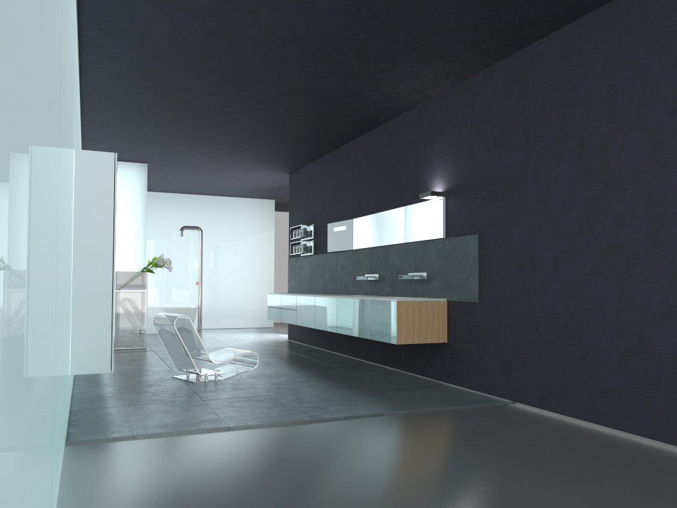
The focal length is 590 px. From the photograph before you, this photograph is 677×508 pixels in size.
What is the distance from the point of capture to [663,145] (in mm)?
4720

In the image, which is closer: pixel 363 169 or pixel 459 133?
pixel 459 133

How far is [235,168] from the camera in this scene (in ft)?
41.9

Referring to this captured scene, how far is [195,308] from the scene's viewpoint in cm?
1518

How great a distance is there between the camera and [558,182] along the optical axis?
5767 mm

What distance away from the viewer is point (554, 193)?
19.1 feet

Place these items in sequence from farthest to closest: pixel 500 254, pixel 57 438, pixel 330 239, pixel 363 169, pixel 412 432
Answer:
pixel 330 239
pixel 363 169
pixel 500 254
pixel 412 432
pixel 57 438

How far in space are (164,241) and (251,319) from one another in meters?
3.29

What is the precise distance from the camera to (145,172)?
40.2ft

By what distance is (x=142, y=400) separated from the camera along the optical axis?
6.29 m

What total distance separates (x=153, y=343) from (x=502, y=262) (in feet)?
27.3

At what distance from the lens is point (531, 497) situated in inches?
139

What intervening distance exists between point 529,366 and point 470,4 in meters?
3.58

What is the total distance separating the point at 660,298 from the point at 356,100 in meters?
4.82

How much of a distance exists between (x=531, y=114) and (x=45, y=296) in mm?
5364

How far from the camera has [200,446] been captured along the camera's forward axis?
15.0 ft

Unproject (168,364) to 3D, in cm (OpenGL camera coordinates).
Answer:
(-266, -153, -920)

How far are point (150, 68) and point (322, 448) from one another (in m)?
4.90

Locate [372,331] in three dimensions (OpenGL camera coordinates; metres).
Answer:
(0.45, -0.86, -7.79)

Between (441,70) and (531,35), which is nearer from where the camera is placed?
(531,35)

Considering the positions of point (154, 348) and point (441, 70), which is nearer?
point (441, 70)

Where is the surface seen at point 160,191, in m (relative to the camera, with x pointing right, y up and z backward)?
(-4.87, 2.06, -16.01)

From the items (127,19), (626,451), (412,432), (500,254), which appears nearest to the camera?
(626,451)
